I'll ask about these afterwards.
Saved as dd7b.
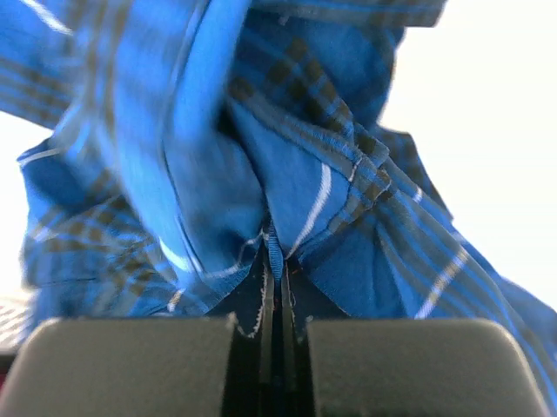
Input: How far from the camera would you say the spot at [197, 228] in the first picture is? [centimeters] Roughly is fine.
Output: 13cm
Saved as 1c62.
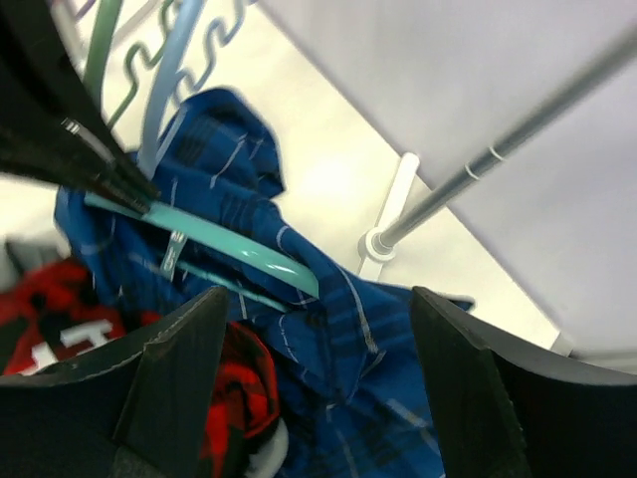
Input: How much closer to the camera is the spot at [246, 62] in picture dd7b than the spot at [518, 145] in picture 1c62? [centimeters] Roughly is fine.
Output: 19cm
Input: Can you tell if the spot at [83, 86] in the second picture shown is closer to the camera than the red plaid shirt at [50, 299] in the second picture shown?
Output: yep
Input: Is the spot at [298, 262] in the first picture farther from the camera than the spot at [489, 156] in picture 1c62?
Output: nope
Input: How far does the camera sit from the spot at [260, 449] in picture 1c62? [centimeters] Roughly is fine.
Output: 38cm
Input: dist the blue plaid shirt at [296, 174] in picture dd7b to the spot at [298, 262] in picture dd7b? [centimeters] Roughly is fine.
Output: 3cm
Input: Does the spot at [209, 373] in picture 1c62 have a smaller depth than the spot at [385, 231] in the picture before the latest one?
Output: yep
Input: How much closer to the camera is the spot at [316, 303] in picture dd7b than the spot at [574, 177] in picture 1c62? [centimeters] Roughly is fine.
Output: 42cm
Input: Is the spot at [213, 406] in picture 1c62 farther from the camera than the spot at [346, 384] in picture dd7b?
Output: yep
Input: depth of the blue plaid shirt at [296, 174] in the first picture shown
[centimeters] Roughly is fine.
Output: 13cm
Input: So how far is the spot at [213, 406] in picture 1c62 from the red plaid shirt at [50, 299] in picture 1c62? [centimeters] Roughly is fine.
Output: 15cm
